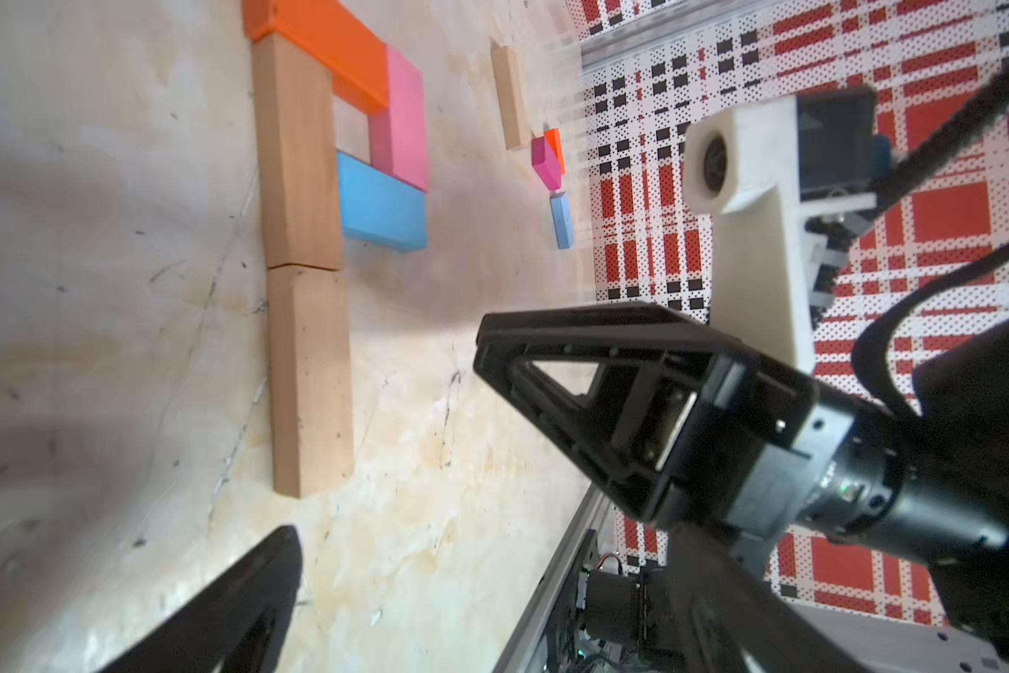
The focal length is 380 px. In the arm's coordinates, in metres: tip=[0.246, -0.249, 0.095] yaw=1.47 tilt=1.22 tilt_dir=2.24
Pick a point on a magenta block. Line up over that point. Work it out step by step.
Magenta block: pixel (396, 127)
Where the gripper would land: (271, 515)
Offset right in the image ≈ 0.026 m
Offset up in the image ≈ 0.160 m
Image right, in the arm's axes = (cos(yaw), sin(yaw)) = (cos(1.47), sin(1.47)) = (0.101, 0.995)
Image up, in the arm's axes = (-sin(yaw), cos(yaw)) = (-0.995, 0.101)
Move = offset right * image right + offset up * image up = 0.026 * (0.101, 0.995) + 0.160 * (-0.995, 0.101) = (-0.157, 0.042) m
Goal = tip + move = (0.246, -0.249) + (-0.157, 0.042) = (0.089, -0.207) m
Distance to move = sqrt((-0.157)^2 + 0.042^2) = 0.163 m
Lined up to begin with (within 0.02 m)? 0.163 >= 0.02, so no
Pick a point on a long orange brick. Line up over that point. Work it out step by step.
Long orange brick: pixel (317, 24)
Where the gripper would land: (271, 515)
Offset right in the image ≈ -0.022 m, ignoring height (the point only appears right of the landing spot because of the viewpoint)
Offset up in the image ≈ 0.167 m
Image right, in the arm's axes = (cos(yaw), sin(yaw)) = (cos(1.47), sin(1.47)) = (0.101, 0.995)
Image up, in the arm's axes = (-sin(yaw), cos(yaw)) = (-0.995, 0.101)
Move = offset right * image right + offset up * image up = -0.022 * (0.101, 0.995) + 0.167 * (-0.995, 0.101) = (-0.168, -0.005) m
Goal = tip + move = (0.246, -0.249) + (-0.168, -0.005) = (0.078, -0.254) m
Distance to move = sqrt((-0.168)^2 + (-0.005)^2) = 0.168 m
Lined up to begin with (within 0.02 m)? 0.168 >= 0.02, so no
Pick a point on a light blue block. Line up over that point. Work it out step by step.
Light blue block: pixel (560, 204)
Where the gripper would land: (271, 515)
Offset right in the image ≈ 0.316 m
Offset up in the image ≈ 0.277 m
Image right, in the arm's axes = (cos(yaw), sin(yaw)) = (cos(1.47), sin(1.47)) = (0.101, 0.995)
Image up, in the arm's axes = (-sin(yaw), cos(yaw)) = (-0.995, 0.101)
Move = offset right * image right + offset up * image up = 0.316 * (0.101, 0.995) + 0.277 * (-0.995, 0.101) = (-0.244, 0.342) m
Goal = tip + move = (0.246, -0.249) + (-0.244, 0.342) = (0.002, 0.093) m
Distance to move = sqrt((-0.244)^2 + 0.342^2) = 0.420 m
Lined up to begin with (within 0.02 m)? 0.420 >= 0.02, so no
